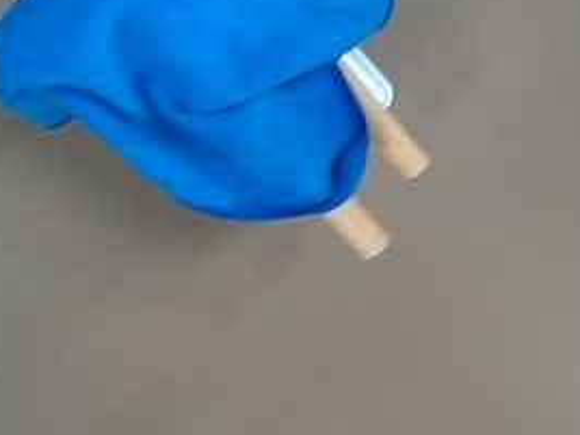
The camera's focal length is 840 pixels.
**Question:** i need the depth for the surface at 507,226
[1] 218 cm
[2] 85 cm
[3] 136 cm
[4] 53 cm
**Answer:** [4] 53 cm

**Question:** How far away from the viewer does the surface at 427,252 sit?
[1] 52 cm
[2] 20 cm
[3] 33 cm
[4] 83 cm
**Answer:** [1] 52 cm

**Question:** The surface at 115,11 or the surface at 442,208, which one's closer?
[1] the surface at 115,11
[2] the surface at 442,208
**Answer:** [1] the surface at 115,11

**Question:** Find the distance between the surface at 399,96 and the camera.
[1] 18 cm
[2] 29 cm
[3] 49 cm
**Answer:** [3] 49 cm

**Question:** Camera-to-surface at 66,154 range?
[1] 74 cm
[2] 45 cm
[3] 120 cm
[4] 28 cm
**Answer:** [2] 45 cm

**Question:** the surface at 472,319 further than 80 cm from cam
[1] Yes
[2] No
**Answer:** [2] No

